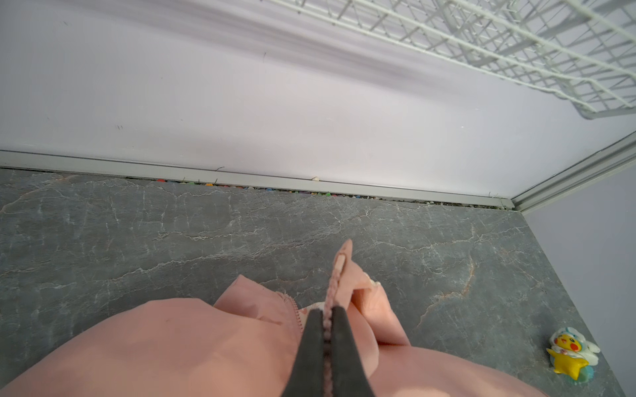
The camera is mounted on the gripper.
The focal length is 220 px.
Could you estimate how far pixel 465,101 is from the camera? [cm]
29.4 cm, roughly.
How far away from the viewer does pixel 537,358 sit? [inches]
The depth is 13.3 in.
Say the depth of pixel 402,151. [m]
Roughly 0.363 m from the viewpoint.
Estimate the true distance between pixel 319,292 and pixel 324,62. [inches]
About 9.9 in apart.
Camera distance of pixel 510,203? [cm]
53.9 cm.
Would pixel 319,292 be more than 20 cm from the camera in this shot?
yes
